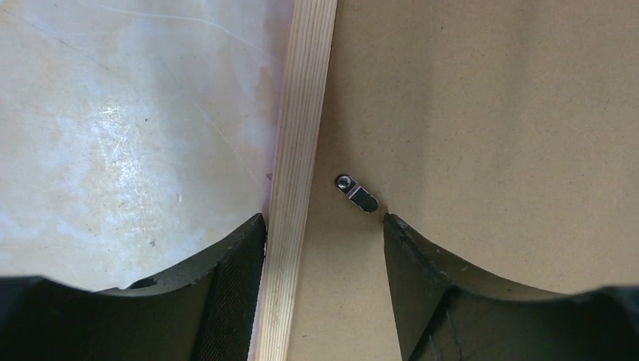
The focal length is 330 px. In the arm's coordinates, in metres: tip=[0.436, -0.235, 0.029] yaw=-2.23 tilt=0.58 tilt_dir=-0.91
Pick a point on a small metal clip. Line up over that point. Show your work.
Small metal clip: pixel (347, 184)
Spot straight below the gripper: (323, 219)
Error right in the picture: about 0.011 m
Error up in the picture: about 0.017 m
Picture right, in the arm's axes = (cos(yaw), sin(yaw)) = (cos(-2.23), sin(-2.23)) = (-0.612, -0.790)
Picture up, in the arm's axes = (-sin(yaw), cos(yaw)) = (0.790, -0.612)
Move = error right * picture right + error up * picture up = 0.011 * (-0.612, -0.790) + 0.017 * (0.790, -0.612) = (0.007, -0.019) m
New position = tip + move = (0.436, -0.235) + (0.007, -0.019) = (0.443, -0.254) m
Distance to move = sqrt(0.007^2 + (-0.019)^2) = 0.02025 m
Lined up already (within 0.02 m)? 0.02025 >= 0.02, so no
